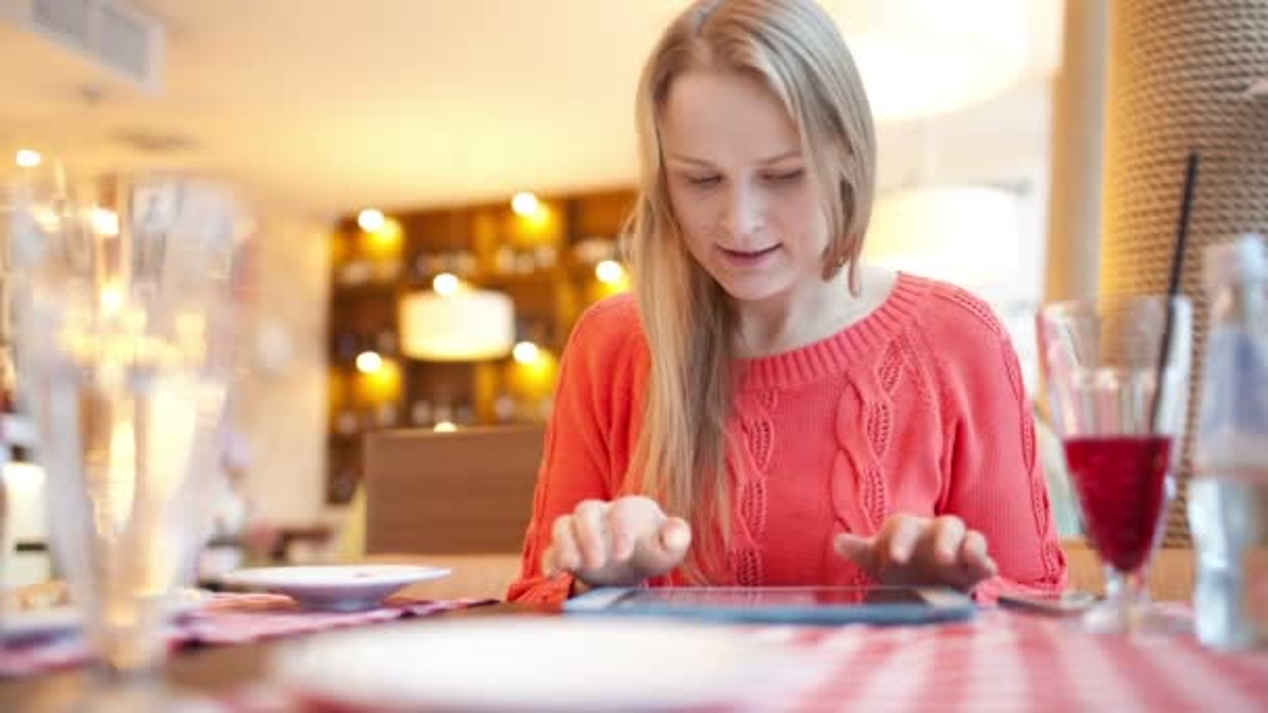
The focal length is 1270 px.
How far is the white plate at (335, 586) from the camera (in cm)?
82.8
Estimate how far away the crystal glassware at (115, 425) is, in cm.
46.3
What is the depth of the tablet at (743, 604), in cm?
72.6
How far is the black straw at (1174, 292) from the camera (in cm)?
64.8
